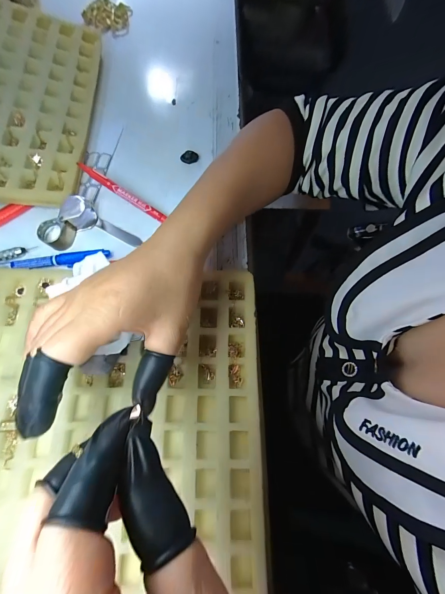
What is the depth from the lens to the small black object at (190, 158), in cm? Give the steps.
Edges: (180, 157), (199, 157)
Actual size across the view ≈ 2.2 cm
Size in the image = 199 - 180 = 19 px
Focal length ≈ 280 px
Distance from the camera = focal length · actual size / size in the image = 280 · 2.2 / 19 = 32.4 cm
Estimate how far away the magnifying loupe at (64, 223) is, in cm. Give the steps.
Edges: (46, 244), (89, 203)
Actual size across the view ≈ 5.9 cm
Size in the image = √((89 - 46)² + (244 - 203)²) = 59 px
Distance from the camera = focal length · actual size / size in the image = 280 · 5.9 / 59 = 28.0 cm
